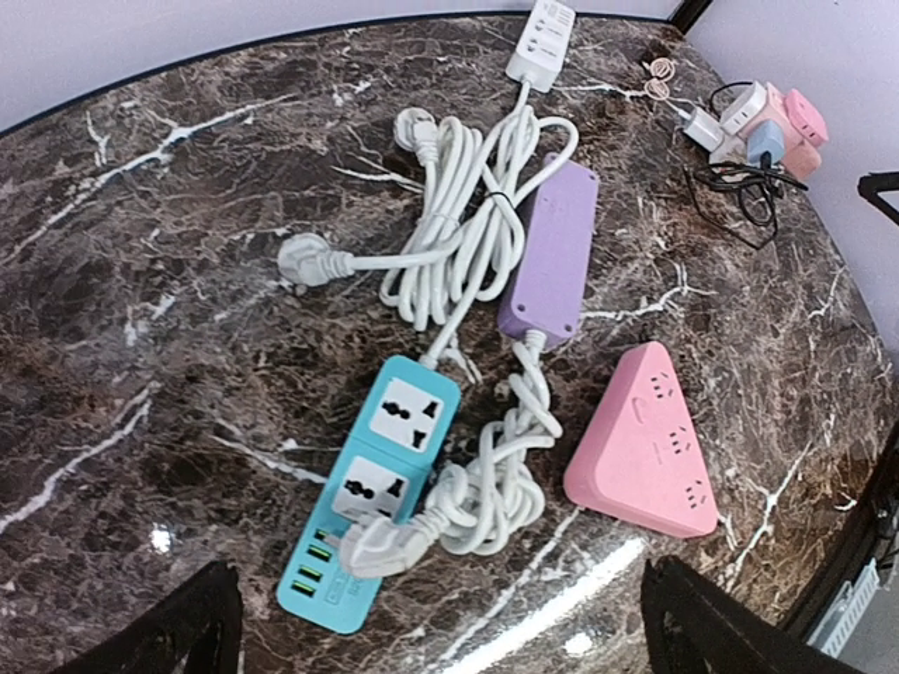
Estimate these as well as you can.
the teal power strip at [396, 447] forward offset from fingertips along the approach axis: 0.152 m
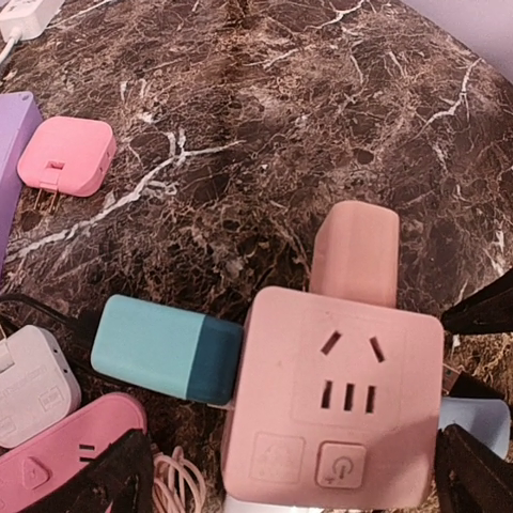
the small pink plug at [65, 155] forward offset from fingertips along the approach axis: 0.155 m
